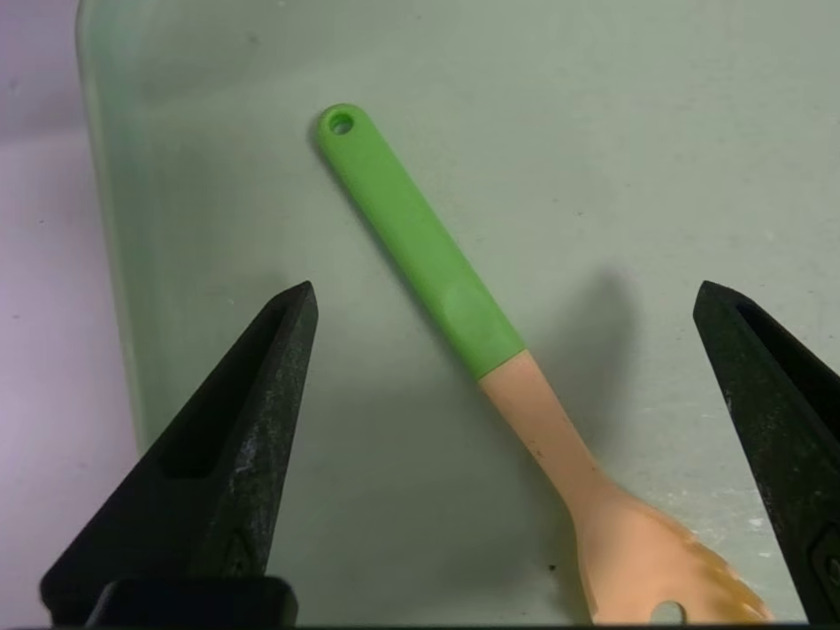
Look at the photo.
1. What 3D move in camera directions (left/right, up/down, forward/back) takes the green handle near (422,249) to the position of the spoon near (647,567)? Give it in centimeters.
right by 5.5cm, down by 7.9cm, back by 0.7cm
2. Assess: is the green handle narrow enough for a finger spread of 3cm?
yes
